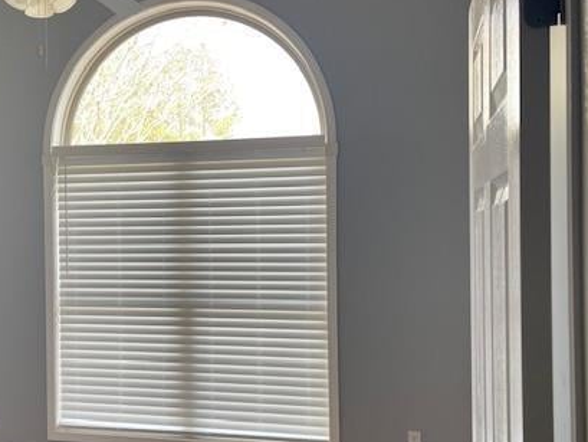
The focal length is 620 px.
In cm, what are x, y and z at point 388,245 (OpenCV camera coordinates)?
(49, 13, 330)

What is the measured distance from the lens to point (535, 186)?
2.69 feet

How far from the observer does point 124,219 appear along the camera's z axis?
3552 mm

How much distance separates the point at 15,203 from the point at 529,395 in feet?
11.3

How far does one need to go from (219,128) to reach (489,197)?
2.47 metres

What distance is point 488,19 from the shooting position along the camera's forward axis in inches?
50.3

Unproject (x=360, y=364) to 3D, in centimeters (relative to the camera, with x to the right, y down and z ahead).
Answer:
(34, 76, 332)

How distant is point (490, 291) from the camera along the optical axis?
1228mm

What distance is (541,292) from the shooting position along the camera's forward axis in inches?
32.3

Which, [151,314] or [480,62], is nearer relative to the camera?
[480,62]

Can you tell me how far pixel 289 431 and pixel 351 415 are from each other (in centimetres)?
36

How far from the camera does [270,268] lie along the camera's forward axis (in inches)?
135

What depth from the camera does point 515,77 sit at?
0.86 metres

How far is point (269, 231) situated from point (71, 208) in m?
1.21

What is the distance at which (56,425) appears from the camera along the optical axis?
3587 millimetres

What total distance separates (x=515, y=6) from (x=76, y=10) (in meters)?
3.24

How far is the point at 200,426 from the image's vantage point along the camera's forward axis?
3486 mm

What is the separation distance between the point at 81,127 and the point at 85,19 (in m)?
0.62

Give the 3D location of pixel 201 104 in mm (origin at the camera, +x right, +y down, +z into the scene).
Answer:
(-531, -666, 3561)

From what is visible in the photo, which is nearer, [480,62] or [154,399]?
[480,62]
